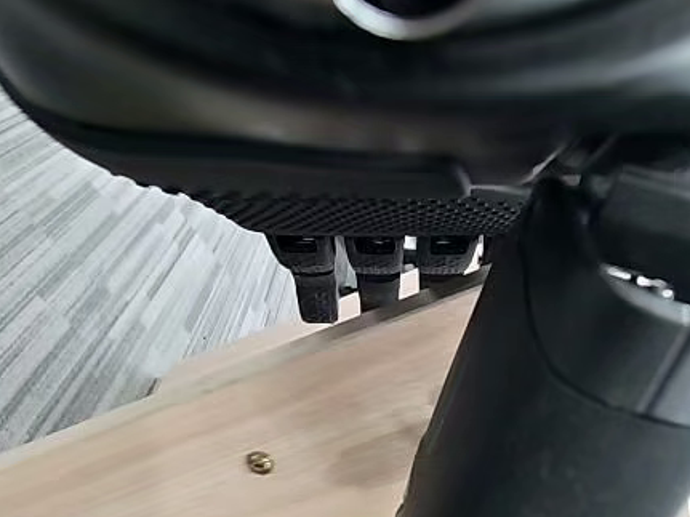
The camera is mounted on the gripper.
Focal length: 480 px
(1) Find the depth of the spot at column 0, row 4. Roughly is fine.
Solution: Close to 5 centimetres.
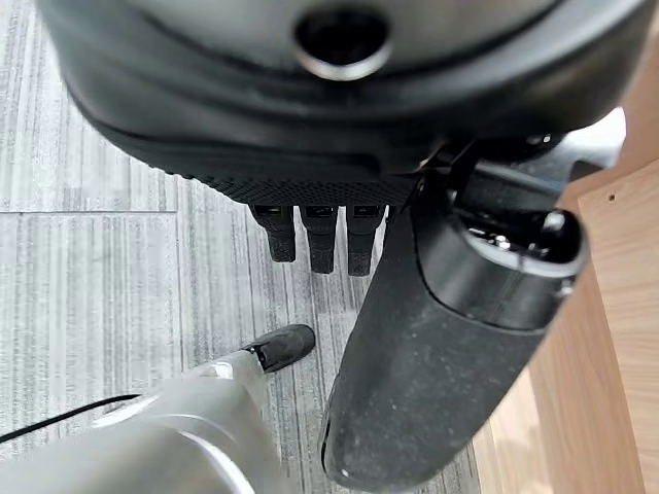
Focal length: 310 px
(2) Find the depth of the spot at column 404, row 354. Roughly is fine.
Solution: Close to 6 centimetres.
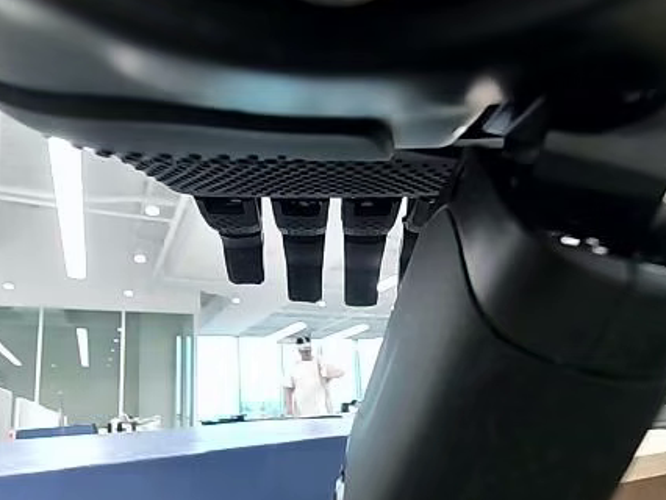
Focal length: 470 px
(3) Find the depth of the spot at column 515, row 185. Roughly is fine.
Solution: Close to 6 centimetres.
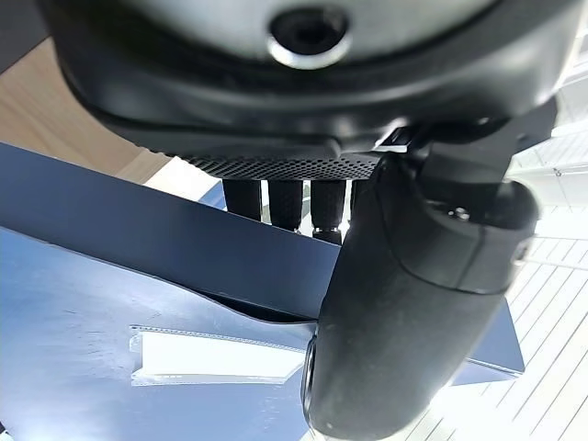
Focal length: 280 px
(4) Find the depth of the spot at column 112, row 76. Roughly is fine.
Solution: Close to 5 centimetres.
